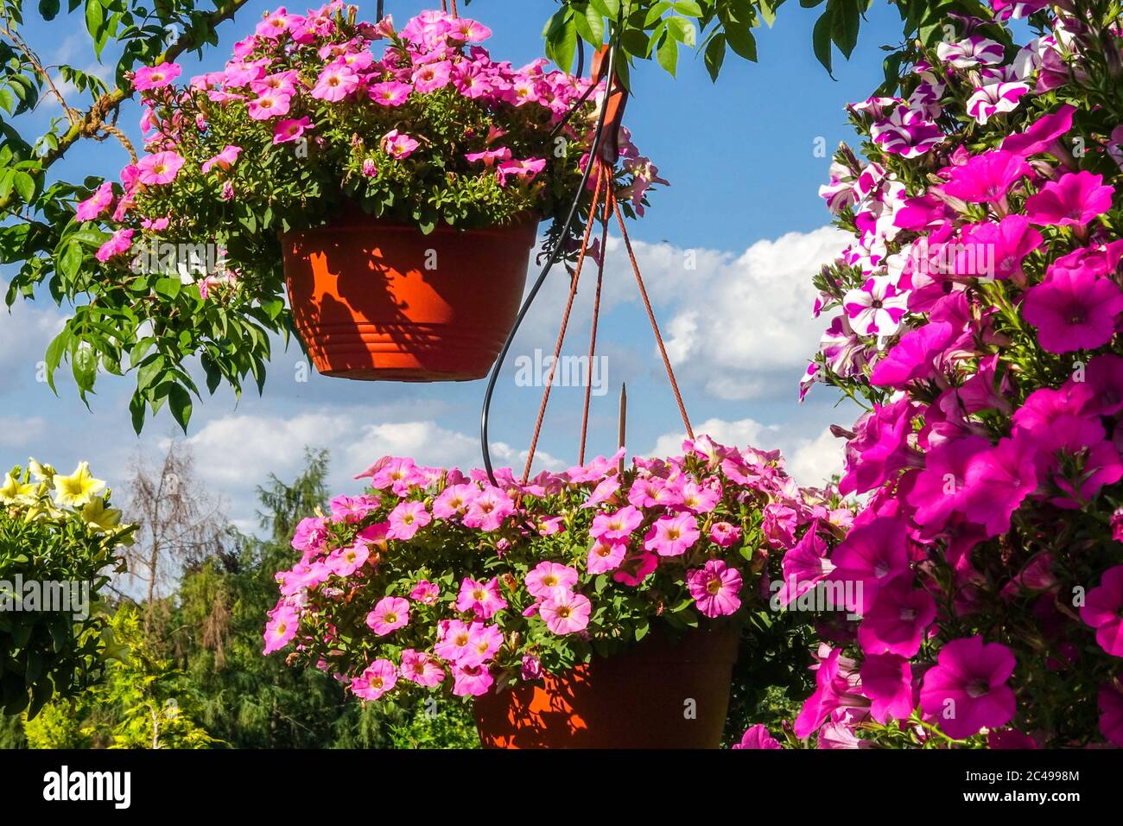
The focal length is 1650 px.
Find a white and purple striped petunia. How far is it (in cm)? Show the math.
Position in the image: (972, 52)
Edges: (935, 53), (1005, 51)
Size in the image = √((1005 - 935)² + (53 - 51)²) = 70 px
Actual size ≈ 6.1 cm
Distance = focal length × actual size / size in the image = 1650 × 6.1 / 70 = 143.8 cm
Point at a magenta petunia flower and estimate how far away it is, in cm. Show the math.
Position in the image: (969, 687)
Edges: (944, 733), (994, 643)
Size in the image = √((994 - 944)² + (733 - 643)²) = 103 px
Actual size ≈ 7.3 cm
Distance = focal length × actual size / size in the image = 1650 × 7.3 / 103 = 116.9 cm
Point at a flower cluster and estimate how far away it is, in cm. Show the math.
Position in the image: (535, 563)
Edges: (269, 617), (845, 509)
Size in the image = √((845 - 269)² + (617 - 509)²) = 586 px
Actual size ≈ 53.5 cm
Distance = focal length × actual size / size in the image = 1650 × 53.5 / 586 = 150.6 cm
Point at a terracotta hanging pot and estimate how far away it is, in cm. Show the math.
Position in the image: (622, 699)
Edges: (479, 728), (730, 676)
Size in the image = √((730 - 479)² + (728 - 676)²) = 256 px
Actual size ≈ 23.4 cm
Distance = focal length × actual size / size in the image = 1650 × 23.4 / 256 = 150.8 cm
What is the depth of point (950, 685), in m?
1.173
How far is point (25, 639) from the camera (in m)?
2.025
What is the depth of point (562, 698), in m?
1.507
